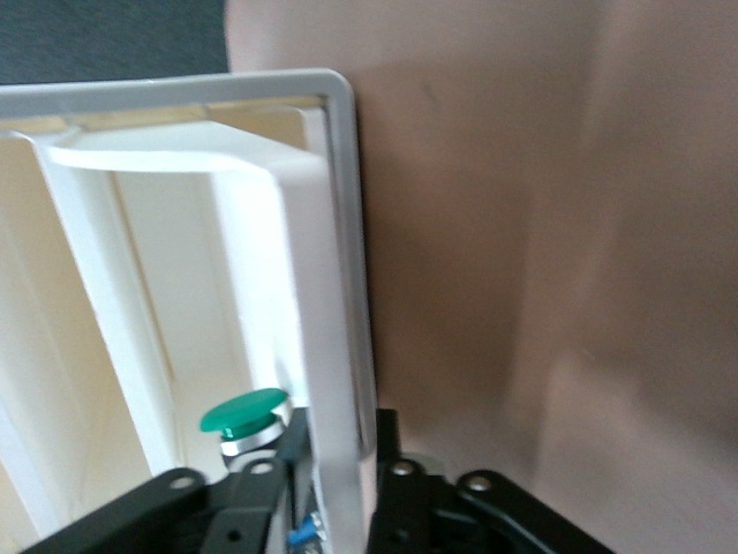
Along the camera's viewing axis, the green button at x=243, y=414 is 193 millimeters out.
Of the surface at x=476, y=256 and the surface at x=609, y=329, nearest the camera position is the surface at x=609, y=329.
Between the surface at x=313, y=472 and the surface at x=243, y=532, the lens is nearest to the surface at x=243, y=532.
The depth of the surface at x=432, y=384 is 249 millimeters.
